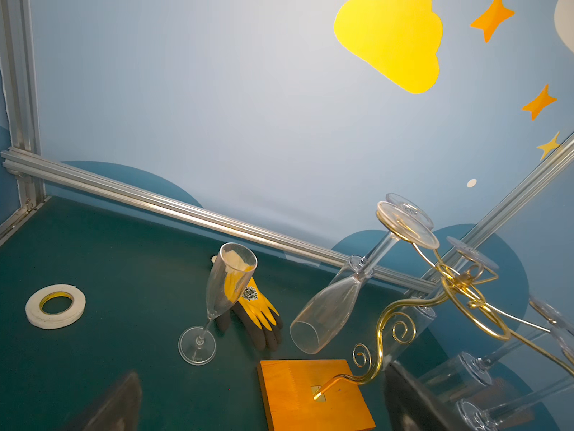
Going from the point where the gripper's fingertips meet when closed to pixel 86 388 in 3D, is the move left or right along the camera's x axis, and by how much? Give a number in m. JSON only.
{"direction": "left", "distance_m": 0.257}

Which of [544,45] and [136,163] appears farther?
[544,45]

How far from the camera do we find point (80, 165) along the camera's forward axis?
1.592 feet

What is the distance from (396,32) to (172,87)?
1.406ft

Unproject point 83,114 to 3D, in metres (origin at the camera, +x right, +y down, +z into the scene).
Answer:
(-0.395, -0.181, 0.446)

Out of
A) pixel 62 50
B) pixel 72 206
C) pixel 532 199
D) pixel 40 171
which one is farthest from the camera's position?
pixel 532 199

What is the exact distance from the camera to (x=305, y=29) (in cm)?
46.8

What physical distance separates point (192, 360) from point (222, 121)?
429 mm

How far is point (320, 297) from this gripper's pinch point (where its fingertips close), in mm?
252

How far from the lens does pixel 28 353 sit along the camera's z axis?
0.893 ft

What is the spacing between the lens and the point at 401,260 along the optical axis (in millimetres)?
871

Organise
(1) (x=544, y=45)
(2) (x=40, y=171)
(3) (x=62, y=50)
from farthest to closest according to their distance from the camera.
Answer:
(1) (x=544, y=45)
(2) (x=40, y=171)
(3) (x=62, y=50)

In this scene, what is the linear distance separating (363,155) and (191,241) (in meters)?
0.47

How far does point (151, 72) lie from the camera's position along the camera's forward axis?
17.34 inches

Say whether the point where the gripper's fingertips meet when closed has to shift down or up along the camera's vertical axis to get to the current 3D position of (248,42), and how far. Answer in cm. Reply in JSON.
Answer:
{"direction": "up", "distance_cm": 34.3}

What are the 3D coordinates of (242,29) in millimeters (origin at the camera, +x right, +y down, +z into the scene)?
(-81, -297, 445)

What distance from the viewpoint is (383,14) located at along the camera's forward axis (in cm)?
48.6

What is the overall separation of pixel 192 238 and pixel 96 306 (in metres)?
0.26

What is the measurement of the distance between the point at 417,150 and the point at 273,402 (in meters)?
0.61

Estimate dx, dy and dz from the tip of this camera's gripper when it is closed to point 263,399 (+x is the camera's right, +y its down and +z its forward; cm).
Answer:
(-2.9, 23.0, 29.3)

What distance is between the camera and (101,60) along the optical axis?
0.42 metres

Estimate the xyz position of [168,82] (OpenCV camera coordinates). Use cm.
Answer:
(-22.5, -23.0, 45.4)

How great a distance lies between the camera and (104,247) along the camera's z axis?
451 mm

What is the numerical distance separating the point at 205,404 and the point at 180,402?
38 millimetres

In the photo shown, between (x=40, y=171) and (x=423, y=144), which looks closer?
(x=40, y=171)

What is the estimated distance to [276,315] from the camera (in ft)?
1.71
